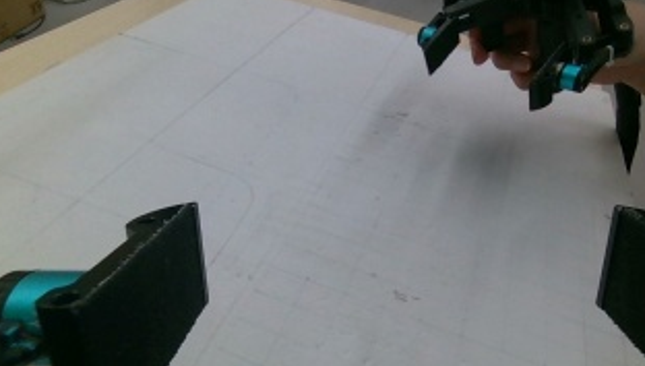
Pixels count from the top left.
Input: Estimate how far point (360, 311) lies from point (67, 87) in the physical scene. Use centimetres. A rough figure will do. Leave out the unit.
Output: 31
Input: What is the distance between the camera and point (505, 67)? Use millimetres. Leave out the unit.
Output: 362
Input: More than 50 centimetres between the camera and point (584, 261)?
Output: no
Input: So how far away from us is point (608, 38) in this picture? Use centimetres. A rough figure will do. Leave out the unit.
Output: 27
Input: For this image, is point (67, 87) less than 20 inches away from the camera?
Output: yes
